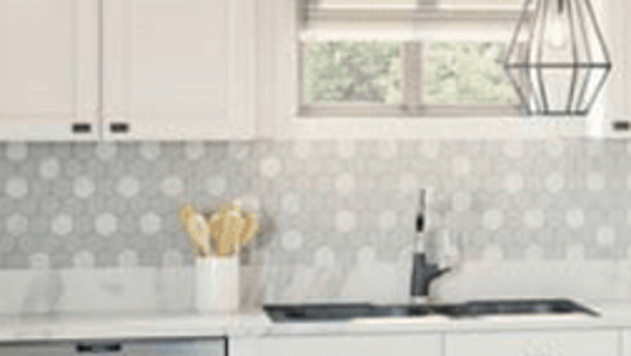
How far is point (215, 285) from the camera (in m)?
5.41
